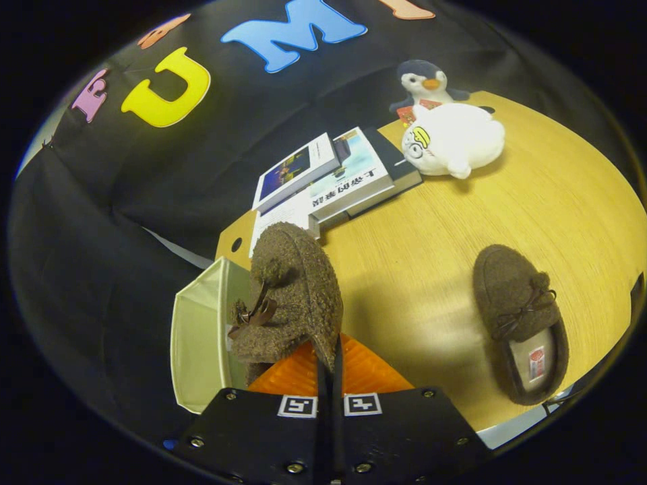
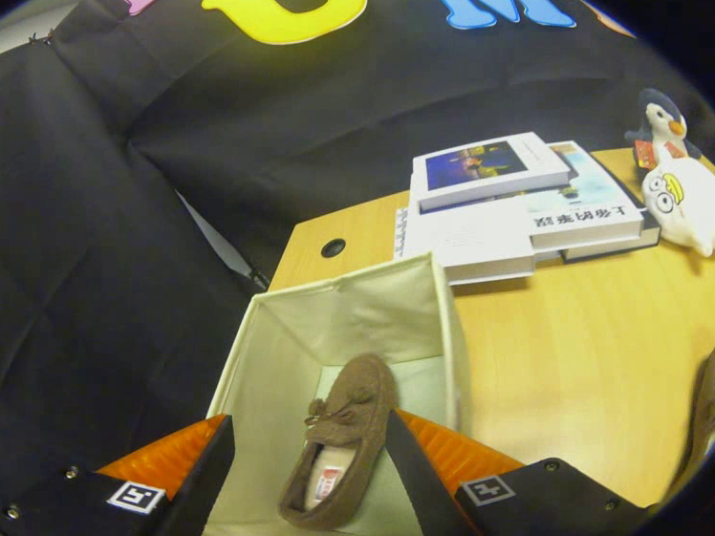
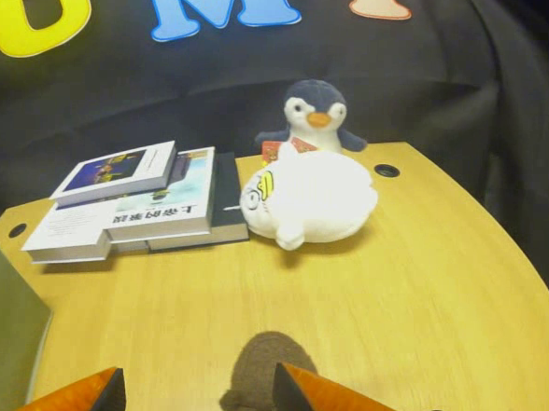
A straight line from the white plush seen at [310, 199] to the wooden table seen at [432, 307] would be 23 centimeters long.
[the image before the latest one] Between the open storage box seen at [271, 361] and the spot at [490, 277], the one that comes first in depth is the open storage box seen at [271, 361].
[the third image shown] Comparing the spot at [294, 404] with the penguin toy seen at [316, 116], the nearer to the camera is the spot at [294, 404].
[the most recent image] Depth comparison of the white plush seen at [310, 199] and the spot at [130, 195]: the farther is the spot at [130, 195].
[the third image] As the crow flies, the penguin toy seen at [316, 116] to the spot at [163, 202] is 29 centimeters.
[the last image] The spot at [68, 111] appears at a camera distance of 63 centimeters.
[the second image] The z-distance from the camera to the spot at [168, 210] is 77 centimeters.
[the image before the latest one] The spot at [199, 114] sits 62 centimeters from the camera.
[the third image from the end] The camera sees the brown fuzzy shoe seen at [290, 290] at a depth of 13 centimeters.
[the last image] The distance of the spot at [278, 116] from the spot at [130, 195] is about 46 centimeters.
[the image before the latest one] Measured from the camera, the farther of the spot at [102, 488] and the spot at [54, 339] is the spot at [54, 339].
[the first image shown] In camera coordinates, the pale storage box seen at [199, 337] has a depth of 35 centimeters.
